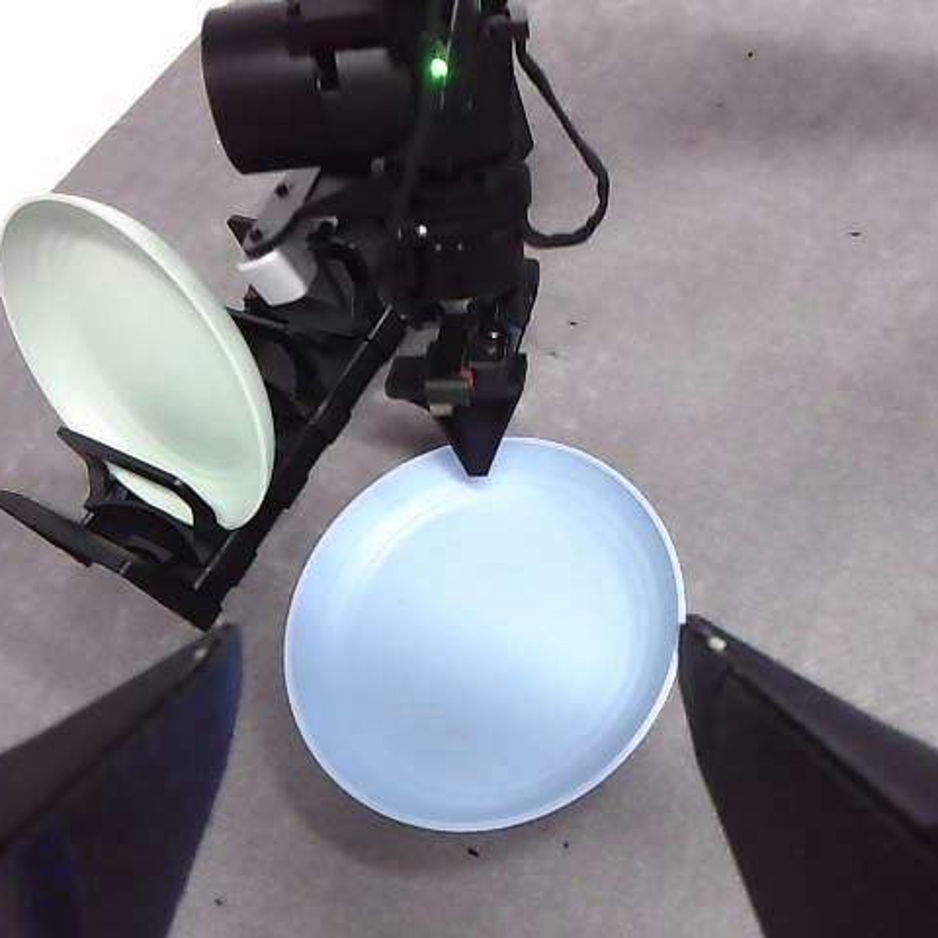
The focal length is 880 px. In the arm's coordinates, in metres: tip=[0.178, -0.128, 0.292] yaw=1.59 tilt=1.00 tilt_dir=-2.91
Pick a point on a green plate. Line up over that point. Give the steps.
Green plate: at (135, 352)
Where the gripper would land: (692, 925)
Gap right in the image: about -0.247 m
Gap up in the image: about 0.284 m
Image right, in the arm's axes = (cos(yaw), sin(yaw)) = (cos(1.59), sin(1.59)) = (-0.019, 1.000)
Image up, in the arm's axes = (-sin(yaw), cos(yaw)) = (-1.000, -0.019)
Move = gap right * image right + gap up * image up = -0.247 * (-0.019, 1.000) + 0.284 * (-1.000, -0.019) = (-0.279, -0.252) m
Goal = tip + move = (0.178, -0.128) + (-0.279, -0.252) = (-0.101, -0.380) m
Distance to move = sqrt((-0.279)^2 + (-0.252)^2) = 0.376 m
Lined up before moving (within 0.02 m)? 0.376 >= 0.02, so no
